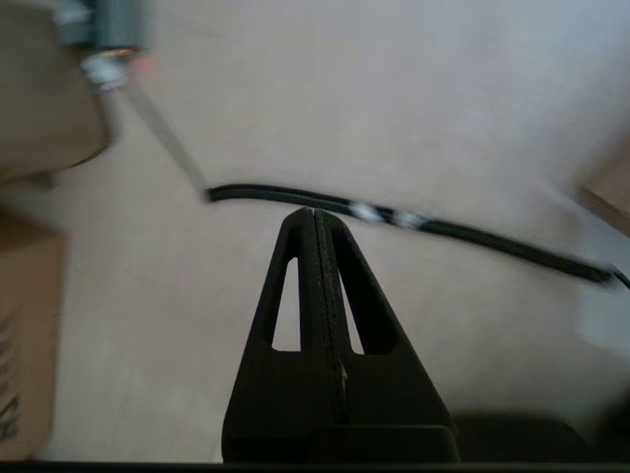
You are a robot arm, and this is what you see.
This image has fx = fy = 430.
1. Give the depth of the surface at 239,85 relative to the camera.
574 millimeters.
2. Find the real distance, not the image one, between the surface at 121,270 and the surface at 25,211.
235 millimeters.
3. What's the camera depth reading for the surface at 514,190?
529 millimeters.
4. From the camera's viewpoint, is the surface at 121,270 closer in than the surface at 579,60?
No.
